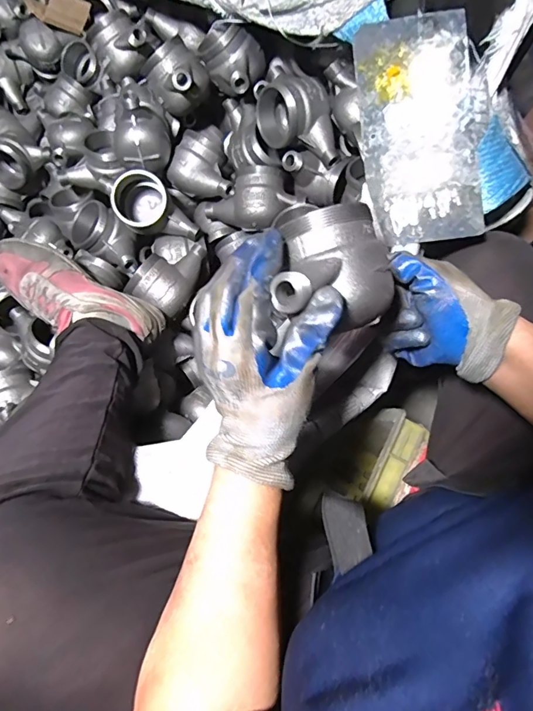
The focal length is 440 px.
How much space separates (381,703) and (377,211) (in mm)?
428

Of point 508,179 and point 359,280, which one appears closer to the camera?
point 359,280

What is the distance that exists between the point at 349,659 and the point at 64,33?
1.05m

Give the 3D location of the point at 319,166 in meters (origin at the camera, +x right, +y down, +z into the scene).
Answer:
(0.074, -0.263, 0.611)

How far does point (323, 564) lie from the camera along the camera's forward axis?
0.36 meters

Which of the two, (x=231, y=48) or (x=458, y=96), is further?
(x=231, y=48)

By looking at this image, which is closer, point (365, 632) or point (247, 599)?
point (365, 632)

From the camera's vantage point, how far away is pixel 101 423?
415 millimetres

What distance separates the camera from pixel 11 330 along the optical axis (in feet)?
2.33

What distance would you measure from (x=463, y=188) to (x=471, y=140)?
5.1 centimetres

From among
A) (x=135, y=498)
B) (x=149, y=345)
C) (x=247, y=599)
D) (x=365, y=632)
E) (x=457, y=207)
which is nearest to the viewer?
(x=365, y=632)

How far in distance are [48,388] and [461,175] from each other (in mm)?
480

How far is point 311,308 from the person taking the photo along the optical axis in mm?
276

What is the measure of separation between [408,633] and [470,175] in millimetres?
444

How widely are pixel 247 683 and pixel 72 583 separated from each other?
12.5 centimetres

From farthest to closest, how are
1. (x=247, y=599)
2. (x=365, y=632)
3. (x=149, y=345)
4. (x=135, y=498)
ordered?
(x=149, y=345)
(x=135, y=498)
(x=247, y=599)
(x=365, y=632)

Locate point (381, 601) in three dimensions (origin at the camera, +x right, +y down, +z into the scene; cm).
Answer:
(6.0, 12.8, 22.8)

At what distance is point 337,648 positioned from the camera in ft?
0.71

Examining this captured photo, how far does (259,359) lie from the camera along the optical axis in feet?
0.87

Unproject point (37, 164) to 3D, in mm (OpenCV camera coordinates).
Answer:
(-408, -340, 781)

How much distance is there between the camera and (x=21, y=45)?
81.8 cm

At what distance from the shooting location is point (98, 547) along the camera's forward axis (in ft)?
1.00

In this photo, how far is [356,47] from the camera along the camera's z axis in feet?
1.54
